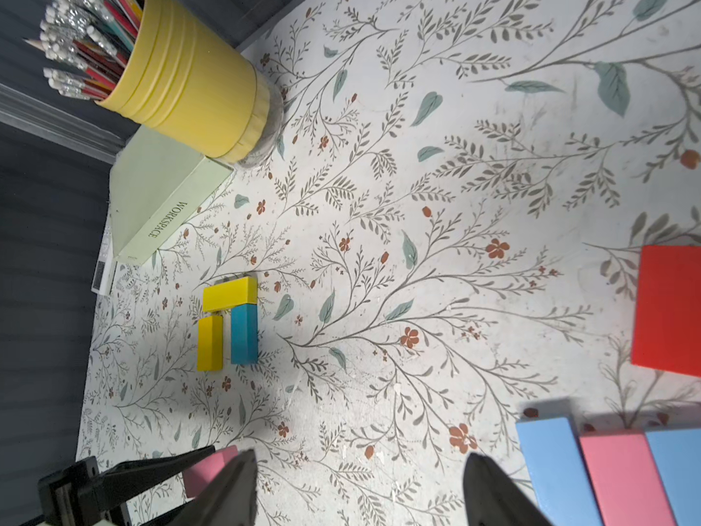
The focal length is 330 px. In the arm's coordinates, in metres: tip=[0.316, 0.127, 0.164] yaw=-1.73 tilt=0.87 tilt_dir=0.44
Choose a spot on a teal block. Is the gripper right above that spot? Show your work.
Teal block: at (244, 334)
Where the gripper would land: (494, 413)
Offset right in the picture ≈ -0.254 m
Offset up in the picture ≈ 0.057 m
Picture right, in the arm's axes = (cos(yaw), sin(yaw)) = (cos(-1.73), sin(-1.73)) = (-0.159, -0.987)
Picture up, in the arm's axes = (-sin(yaw), cos(yaw)) = (0.987, -0.159)
Move = offset right × picture right + offset up × picture up = -0.254 × (-0.159, -0.987) + 0.057 × (0.987, -0.159) = (0.097, 0.242) m
Goal = tip + move = (0.316, 0.127) + (0.097, 0.242) = (0.413, 0.369) m
Length of the move = √(0.097² + 0.242²) = 0.261 m
Lined up (within 0.02 m)? 0.261 ≥ 0.02, so no
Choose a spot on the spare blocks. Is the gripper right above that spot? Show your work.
Spare blocks: at (675, 310)
Where the gripper would land: (494, 413)
Offset right in the picture ≈ 0.096 m
Offset up in the picture ≈ 0.054 m
Picture right, in the arm's axes = (cos(yaw), sin(yaw)) = (cos(-1.73), sin(-1.73)) = (-0.159, -0.987)
Picture up, in the arm's axes = (-sin(yaw), cos(yaw)) = (0.987, -0.159)
Move = offset right × picture right + offset up × picture up = 0.096 × (-0.159, -0.987) + 0.054 × (0.987, -0.159) = (0.038, -0.103) m
Goal = tip + move = (0.316, 0.127) + (0.038, -0.103) = (0.354, 0.024) m
Length of the move = √(0.038² + (-0.103)²) = 0.110 m
Lined up (within 0.02 m)? 0.110 ≥ 0.02, so no
